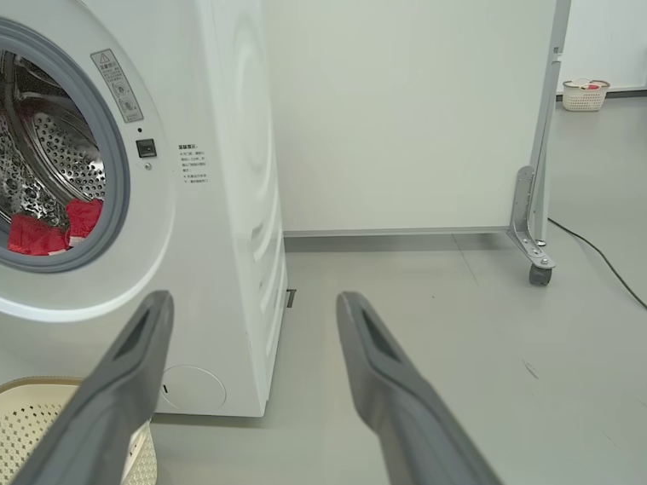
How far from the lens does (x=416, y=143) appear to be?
1.057 meters

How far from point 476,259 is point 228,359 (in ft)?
2.587

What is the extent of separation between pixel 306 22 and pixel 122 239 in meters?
0.678

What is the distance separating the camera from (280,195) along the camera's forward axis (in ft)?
3.658

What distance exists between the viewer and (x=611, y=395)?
0.710 m

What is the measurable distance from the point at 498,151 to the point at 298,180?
0.453 meters

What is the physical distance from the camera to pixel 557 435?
634 millimetres

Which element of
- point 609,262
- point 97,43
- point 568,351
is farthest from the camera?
point 609,262

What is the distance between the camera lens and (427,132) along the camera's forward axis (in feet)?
3.436

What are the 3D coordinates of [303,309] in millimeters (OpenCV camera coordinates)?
(-47, 154, 961)

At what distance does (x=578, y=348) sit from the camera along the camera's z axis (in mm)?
822

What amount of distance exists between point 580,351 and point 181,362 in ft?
2.303

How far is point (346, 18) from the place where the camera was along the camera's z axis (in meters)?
0.960

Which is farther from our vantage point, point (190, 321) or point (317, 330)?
point (317, 330)

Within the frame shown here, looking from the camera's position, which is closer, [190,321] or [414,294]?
[190,321]

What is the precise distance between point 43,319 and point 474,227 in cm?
98.7

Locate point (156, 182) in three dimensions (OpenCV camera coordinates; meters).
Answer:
(-0.201, -0.074, 0.488)

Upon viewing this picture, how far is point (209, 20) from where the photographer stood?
1.426 ft

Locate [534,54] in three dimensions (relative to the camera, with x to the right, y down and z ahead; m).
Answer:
(0.417, -0.374, 0.981)

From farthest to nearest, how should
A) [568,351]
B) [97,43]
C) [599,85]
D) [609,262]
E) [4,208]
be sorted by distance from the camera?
[599,85], [609,262], [568,351], [4,208], [97,43]

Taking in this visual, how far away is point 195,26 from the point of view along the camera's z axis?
41.4 cm

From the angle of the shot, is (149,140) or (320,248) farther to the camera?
(320,248)

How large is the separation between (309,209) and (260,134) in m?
0.435
